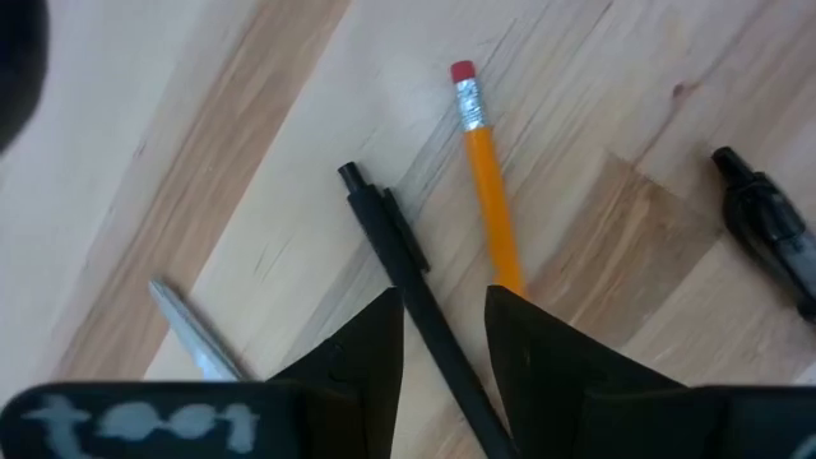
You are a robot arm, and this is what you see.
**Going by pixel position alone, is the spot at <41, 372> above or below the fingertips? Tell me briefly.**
The spot at <41, 372> appears below the fingertips in the photo.

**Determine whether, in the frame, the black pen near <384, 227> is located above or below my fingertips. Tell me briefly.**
The black pen near <384, 227> appears above the fingertips in the frame.

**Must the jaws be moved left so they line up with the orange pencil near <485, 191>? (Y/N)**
N

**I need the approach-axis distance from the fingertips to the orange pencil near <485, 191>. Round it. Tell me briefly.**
Looks like 2 cm.

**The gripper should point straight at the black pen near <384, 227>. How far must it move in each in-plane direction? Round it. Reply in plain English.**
Needs 2 cm to the left and 1 cm up to point at the black pen near <384, 227>.

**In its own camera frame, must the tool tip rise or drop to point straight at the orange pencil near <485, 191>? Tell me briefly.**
In the picture, up.

